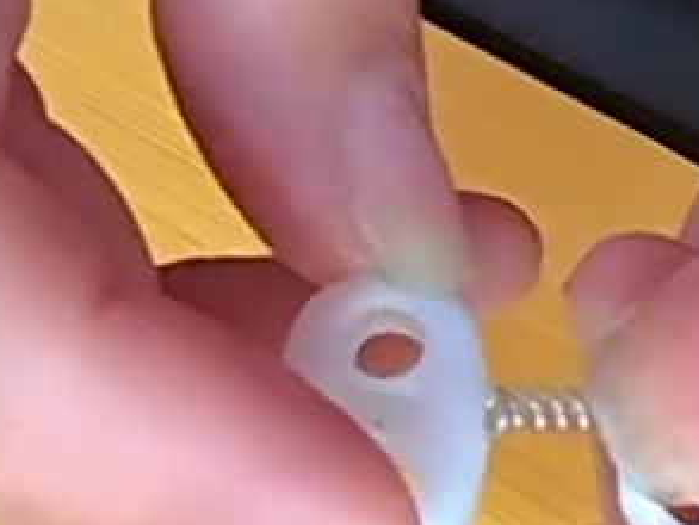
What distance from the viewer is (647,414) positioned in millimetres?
96

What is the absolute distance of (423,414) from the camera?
0.322ft

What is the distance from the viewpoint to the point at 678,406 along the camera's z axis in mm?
95

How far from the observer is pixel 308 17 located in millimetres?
101

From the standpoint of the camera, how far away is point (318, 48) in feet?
0.334
